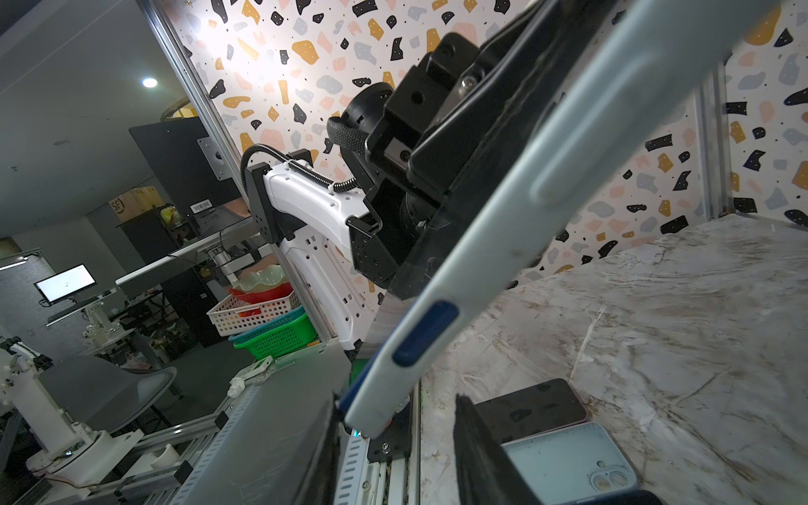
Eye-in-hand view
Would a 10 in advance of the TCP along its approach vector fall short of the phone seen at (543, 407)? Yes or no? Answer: No.
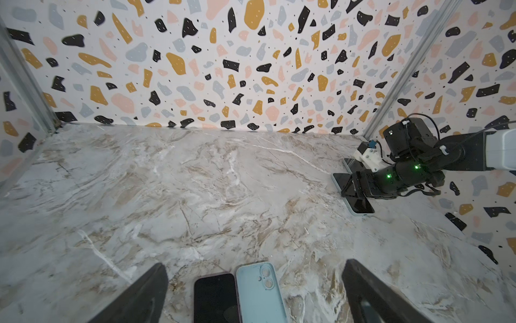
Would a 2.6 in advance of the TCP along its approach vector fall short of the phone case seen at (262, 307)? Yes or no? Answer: Yes.
